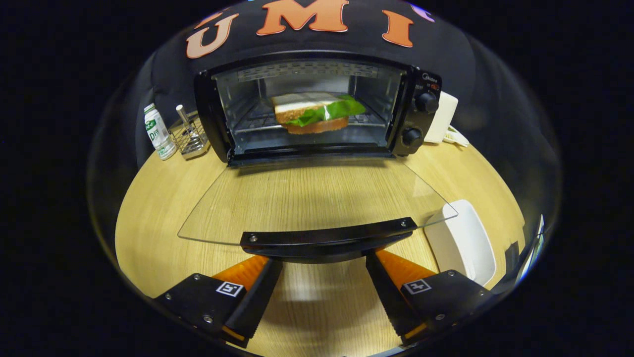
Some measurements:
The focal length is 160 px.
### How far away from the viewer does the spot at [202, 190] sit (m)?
0.219 metres

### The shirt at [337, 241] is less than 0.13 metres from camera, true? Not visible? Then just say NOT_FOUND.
NOT_FOUND

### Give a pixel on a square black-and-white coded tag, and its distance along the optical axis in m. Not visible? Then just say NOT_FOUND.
[227, 288], 0.061 metres

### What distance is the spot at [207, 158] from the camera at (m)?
0.270 metres

